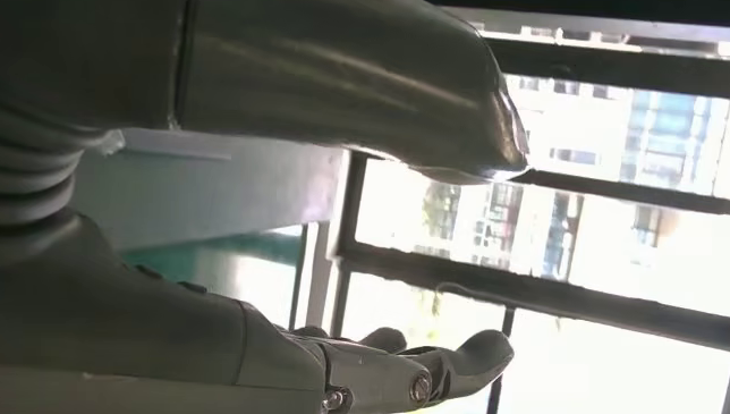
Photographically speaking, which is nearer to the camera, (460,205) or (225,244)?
(225,244)

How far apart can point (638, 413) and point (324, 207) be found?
148.7 cm

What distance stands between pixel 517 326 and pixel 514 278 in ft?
0.582

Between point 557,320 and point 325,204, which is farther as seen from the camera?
point 557,320

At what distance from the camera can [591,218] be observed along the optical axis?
5.273ft

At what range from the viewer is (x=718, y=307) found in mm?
1443

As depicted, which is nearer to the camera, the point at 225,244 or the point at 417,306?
the point at 225,244

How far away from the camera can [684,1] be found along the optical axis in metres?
0.291

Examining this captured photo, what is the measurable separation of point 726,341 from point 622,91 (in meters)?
0.846

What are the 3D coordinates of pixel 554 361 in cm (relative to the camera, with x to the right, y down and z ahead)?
(67.0, 54.4, 167.5)

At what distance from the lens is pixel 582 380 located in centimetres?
164.4

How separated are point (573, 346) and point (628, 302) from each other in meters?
0.245

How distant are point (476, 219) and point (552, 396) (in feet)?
2.241

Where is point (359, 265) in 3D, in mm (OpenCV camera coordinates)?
(-16, 228, 1893)

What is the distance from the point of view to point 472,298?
1.752 meters

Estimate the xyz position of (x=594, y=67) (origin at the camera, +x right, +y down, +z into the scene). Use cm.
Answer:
(76.6, -46.5, 157.7)

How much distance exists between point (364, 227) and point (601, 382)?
3.314 feet

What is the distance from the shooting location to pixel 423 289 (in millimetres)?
1837

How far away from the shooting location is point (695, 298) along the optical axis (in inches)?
57.89

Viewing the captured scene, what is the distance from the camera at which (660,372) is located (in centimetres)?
153.9

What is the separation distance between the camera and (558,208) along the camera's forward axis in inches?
65.03
